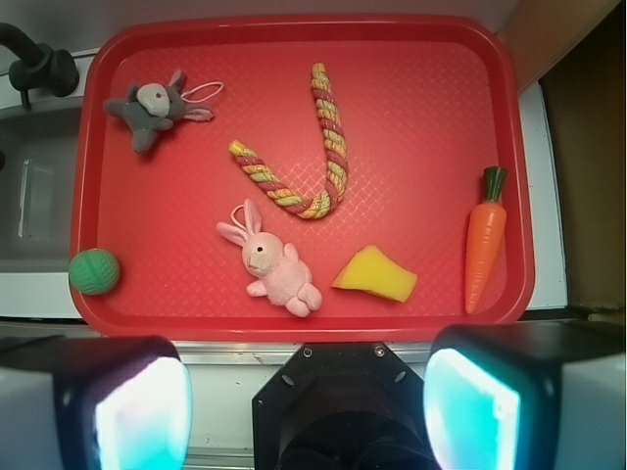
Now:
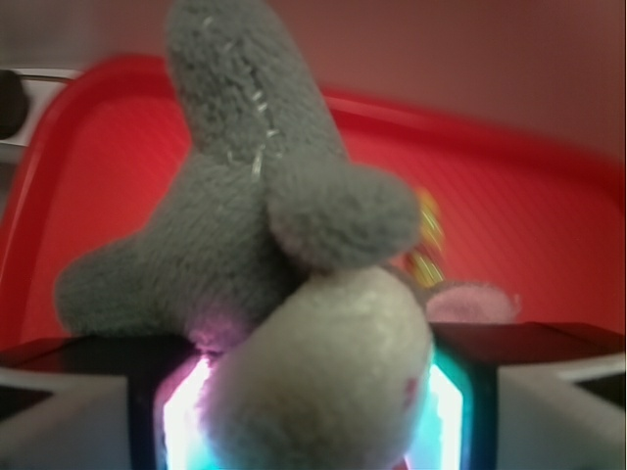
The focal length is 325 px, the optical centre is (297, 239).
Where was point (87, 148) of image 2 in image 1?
[120, 86]
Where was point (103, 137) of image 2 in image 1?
[127, 78]
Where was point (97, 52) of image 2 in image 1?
[113, 32]
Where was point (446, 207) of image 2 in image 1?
[337, 70]
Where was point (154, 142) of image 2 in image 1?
[156, 74]
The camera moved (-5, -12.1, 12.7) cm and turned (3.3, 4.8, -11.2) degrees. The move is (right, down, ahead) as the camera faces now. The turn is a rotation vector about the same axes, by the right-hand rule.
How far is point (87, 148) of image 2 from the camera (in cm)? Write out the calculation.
In image 1: (120, 86)
Lens distortion: too large to triangulate
Estimated depth ~ 19.1 cm
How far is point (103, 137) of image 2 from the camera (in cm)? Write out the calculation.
In image 1: (127, 78)
Lens distortion: too large to triangulate
Estimated depth ~ 19.3 cm
